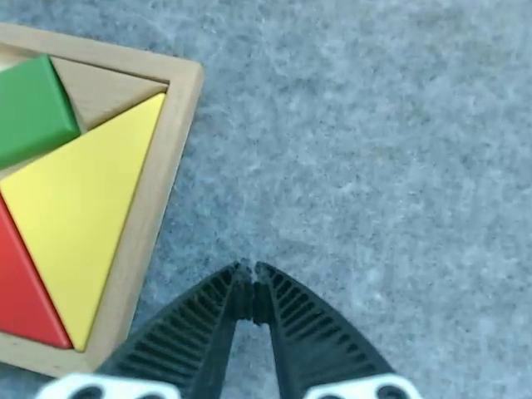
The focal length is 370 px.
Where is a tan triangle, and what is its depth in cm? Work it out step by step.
Location: (100, 93)
Edge pixels: (96, 126), (109, 71)
Apparent span = √((109 − 96)² + (126 − 71)²) = 57 px
Actual span ≈ 2.2 cm
Depth = focal length × actual span ÷ apparent span = 370 × 2.2 ÷ 57 = 14.3 cm
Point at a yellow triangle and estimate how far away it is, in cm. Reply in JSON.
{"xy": [69, 199], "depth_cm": 13.3}
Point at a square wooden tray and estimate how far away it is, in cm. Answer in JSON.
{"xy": [21, 41], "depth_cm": 14.8}
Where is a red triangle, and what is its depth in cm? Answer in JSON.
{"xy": [28, 315], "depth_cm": 12.6}
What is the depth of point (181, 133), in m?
0.14
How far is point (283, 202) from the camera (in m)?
0.14
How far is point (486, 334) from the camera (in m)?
0.13
